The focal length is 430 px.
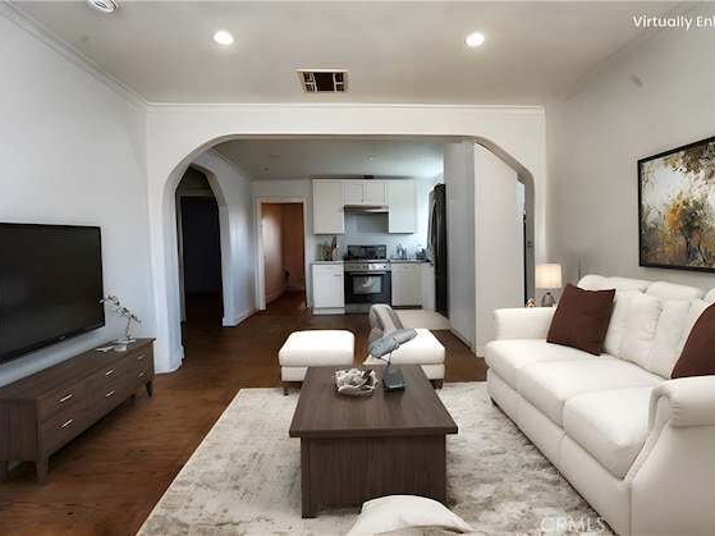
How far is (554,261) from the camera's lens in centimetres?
410

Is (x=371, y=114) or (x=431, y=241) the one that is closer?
(x=371, y=114)

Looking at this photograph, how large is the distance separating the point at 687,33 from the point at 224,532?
3.52m

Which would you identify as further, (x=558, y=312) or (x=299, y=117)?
(x=299, y=117)

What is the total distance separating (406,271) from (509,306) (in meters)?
3.34

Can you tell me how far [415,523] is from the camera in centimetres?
112

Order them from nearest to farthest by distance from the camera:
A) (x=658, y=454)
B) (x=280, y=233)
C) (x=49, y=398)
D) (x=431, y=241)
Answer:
(x=658, y=454)
(x=49, y=398)
(x=431, y=241)
(x=280, y=233)

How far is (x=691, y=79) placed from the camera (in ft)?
7.72

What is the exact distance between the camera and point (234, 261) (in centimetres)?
685

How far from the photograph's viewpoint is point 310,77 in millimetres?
3425

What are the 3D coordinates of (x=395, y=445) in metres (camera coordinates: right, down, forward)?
(0.17, 0.78, 1.87)

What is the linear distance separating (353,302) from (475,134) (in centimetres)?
430

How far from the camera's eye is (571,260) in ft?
12.4

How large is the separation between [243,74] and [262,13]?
0.93 meters

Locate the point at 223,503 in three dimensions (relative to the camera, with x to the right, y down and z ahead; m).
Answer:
(-0.62, 1.09, 2.00)

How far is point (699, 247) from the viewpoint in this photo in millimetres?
2320

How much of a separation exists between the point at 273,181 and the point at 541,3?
6.49m

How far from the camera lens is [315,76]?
3.41 m

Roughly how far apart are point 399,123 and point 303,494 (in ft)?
10.9

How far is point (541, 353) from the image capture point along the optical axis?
8.63 ft

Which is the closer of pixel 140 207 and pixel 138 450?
pixel 138 450

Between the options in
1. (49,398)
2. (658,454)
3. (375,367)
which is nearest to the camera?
(658,454)

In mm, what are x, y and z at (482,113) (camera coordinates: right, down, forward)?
(1234, -1521, 4138)
